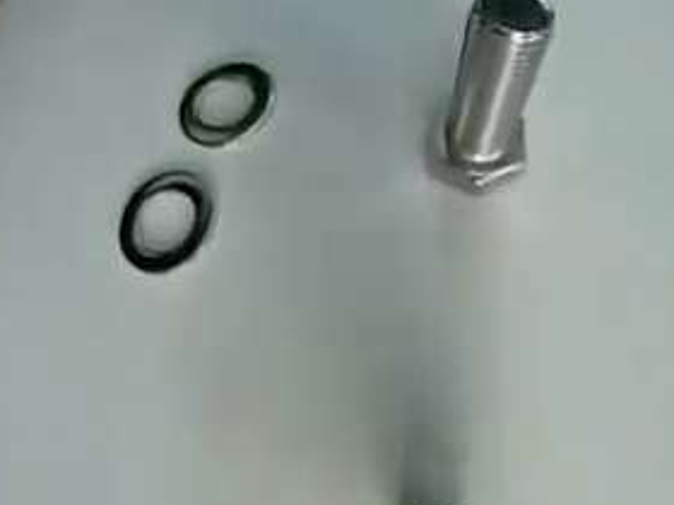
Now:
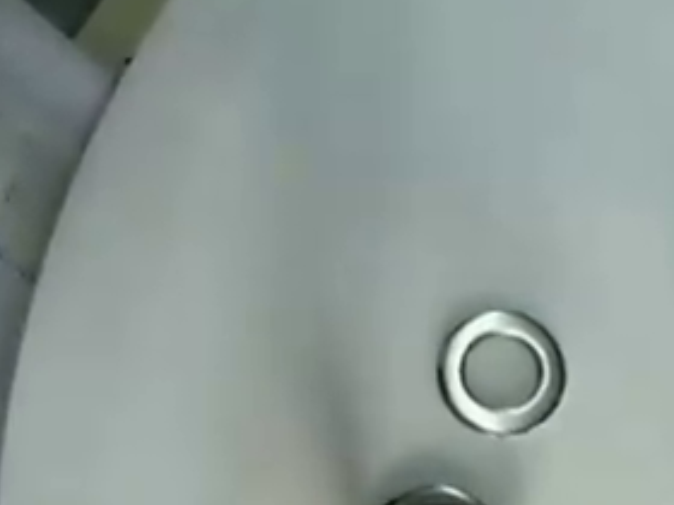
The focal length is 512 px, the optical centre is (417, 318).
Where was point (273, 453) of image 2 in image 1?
[74, 195]
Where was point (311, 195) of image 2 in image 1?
[118, 28]
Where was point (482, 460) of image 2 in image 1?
[212, 167]
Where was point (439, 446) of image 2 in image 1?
[182, 163]
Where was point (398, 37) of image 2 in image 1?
out of view
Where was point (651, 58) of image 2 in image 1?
out of view
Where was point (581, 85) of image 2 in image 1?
out of view
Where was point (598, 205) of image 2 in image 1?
out of view
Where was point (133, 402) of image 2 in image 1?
out of view
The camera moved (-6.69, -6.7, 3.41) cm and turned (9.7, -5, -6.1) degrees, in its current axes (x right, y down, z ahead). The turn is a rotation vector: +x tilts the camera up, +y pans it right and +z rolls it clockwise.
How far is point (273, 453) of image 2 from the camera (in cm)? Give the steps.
Same point in image 1: (74, 195)
Lens distortion: too large to triangulate
Depth by eye ≈ 13.4 cm
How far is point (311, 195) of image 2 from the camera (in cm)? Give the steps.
Same point in image 1: (118, 28)
Lens distortion: too large to triangulate
Depth by eye ≈ 16.5 cm
